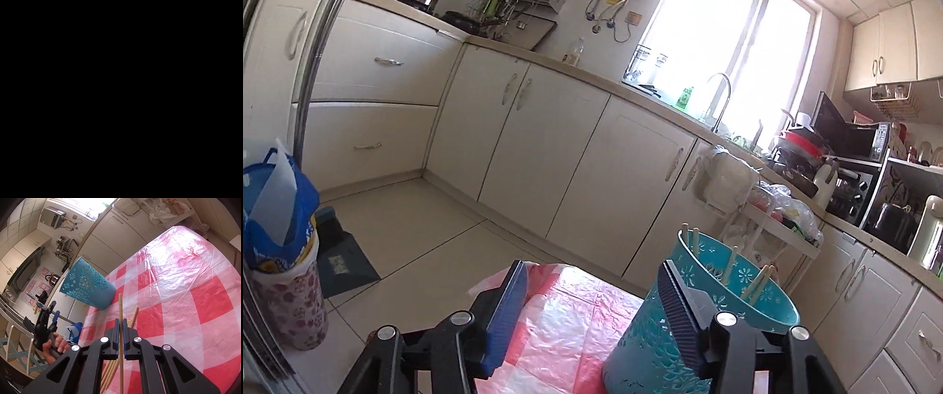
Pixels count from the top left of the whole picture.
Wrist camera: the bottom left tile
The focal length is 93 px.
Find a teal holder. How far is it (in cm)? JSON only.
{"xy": [89, 287], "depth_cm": 24.4}
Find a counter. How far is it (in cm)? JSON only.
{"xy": [78, 251], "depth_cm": 106.0}
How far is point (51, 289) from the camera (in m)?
1.465
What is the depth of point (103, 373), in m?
0.152
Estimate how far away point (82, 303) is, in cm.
132.7
